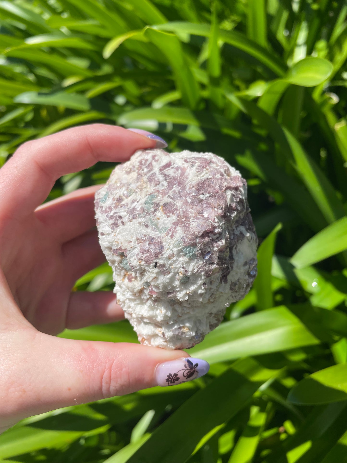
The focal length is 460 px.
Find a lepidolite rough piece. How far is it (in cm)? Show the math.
Location: (177, 243)
Opposite edges: (170, 153), (184, 348)
Apparent size = √((184 - 170)² + (348 - 153)²) = 196 px
Real size ≈ 7.2 cm
Depth = focal length × real size / apparent size = 460 × 7.2 / 196 = 16.9 cm
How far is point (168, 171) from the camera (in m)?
0.17
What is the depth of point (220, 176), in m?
0.17
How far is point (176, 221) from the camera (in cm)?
16.4
